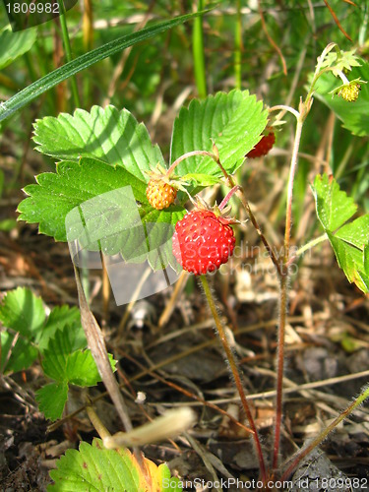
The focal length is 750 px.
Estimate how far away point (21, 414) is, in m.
0.21
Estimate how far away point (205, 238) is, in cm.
16.9
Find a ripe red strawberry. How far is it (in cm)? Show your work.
Location: (203, 241)
Opposite edges: (190, 272), (214, 214)
Apparent size = √((214 - 190)² + (272 - 214)²) = 63 px
True size ≈ 1.4 cm
Distance = focal length × true size / apparent size = 750 × 1.4 / 63 = 16.7 cm
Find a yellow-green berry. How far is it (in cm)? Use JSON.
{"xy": [160, 194], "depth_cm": 17.7}
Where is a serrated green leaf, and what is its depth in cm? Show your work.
Location: (100, 211)
Opposite edges: (26, 187), (171, 234)
Apparent size = √((171 - 26)² + (234 - 187)²) = 152 px
True size ≈ 3.7 cm
Distance = focal length × true size / apparent size = 750 × 3.7 / 152 = 18.3 cm
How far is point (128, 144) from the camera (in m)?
0.19
